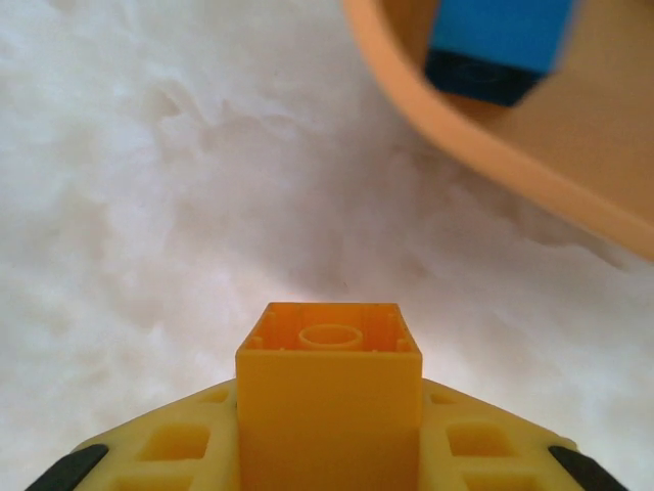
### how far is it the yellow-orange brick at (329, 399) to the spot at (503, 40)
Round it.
My estimate is 9 cm.

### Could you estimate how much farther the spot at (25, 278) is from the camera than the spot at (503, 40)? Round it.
Around 6 cm, I think.

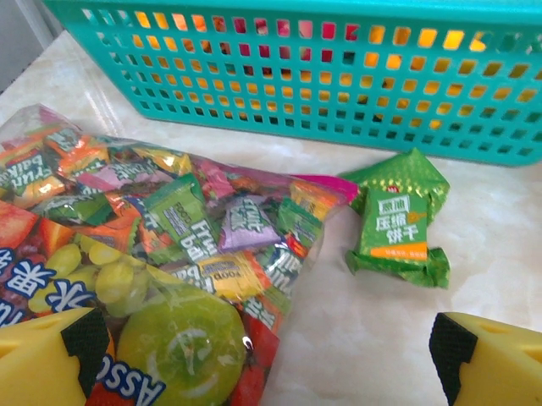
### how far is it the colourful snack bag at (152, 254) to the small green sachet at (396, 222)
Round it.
My estimate is 12 cm.

